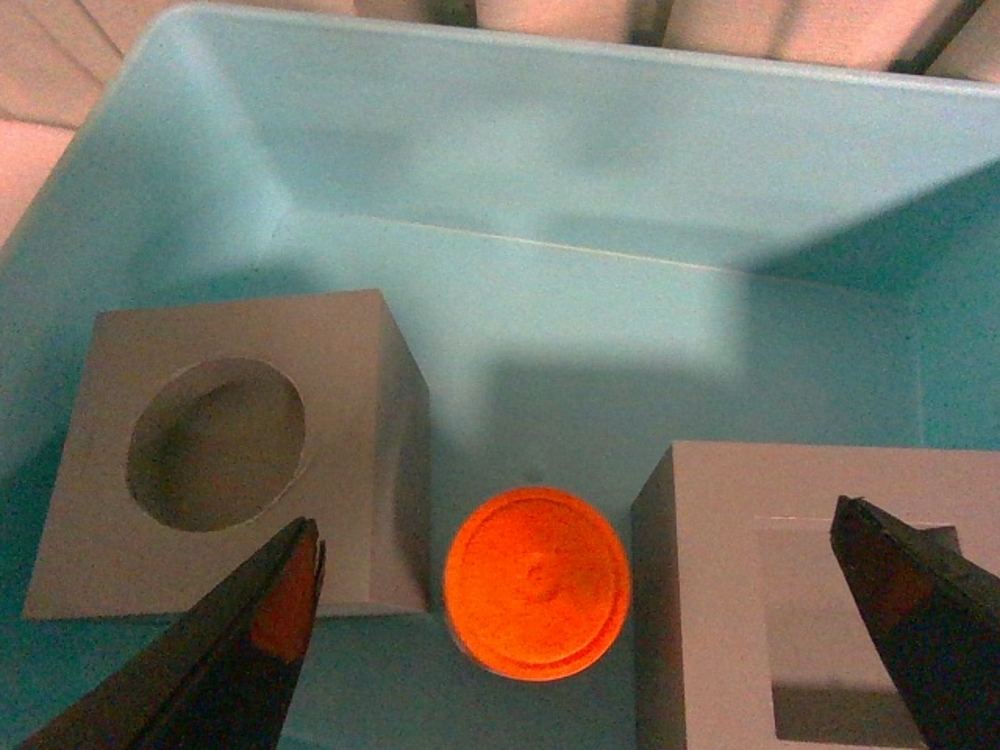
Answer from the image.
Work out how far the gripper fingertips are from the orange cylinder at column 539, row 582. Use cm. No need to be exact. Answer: roughly 7 cm
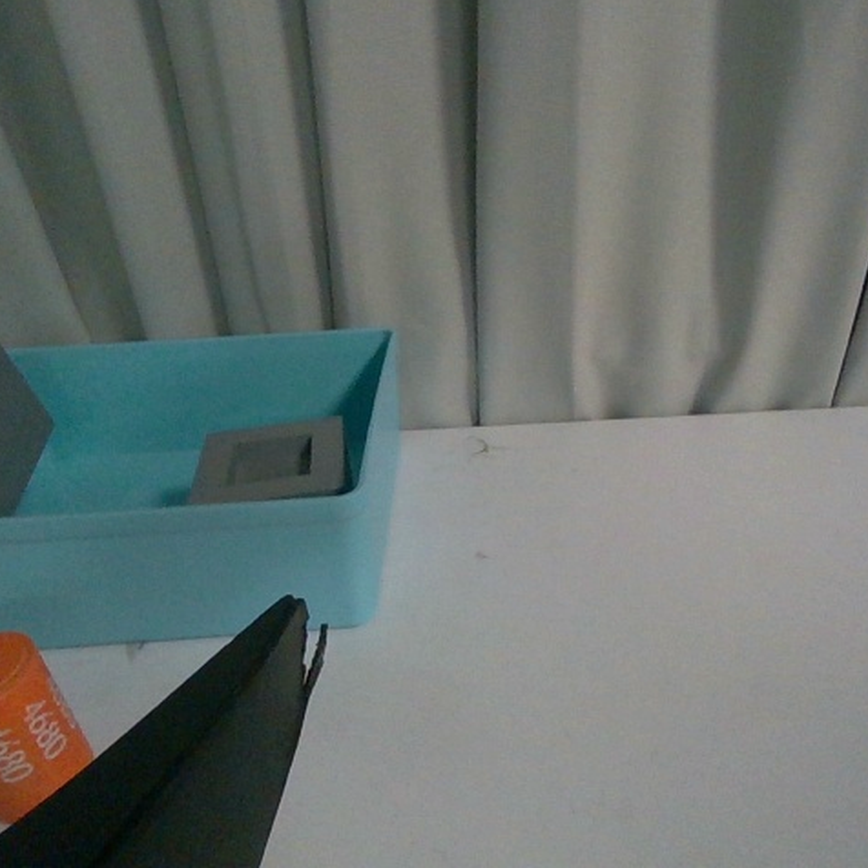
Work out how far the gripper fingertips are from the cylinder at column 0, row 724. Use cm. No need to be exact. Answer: roughly 33 cm
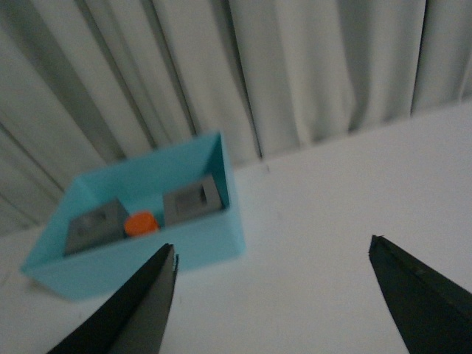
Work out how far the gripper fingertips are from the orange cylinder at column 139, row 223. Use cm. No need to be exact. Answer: roughly 39 cm
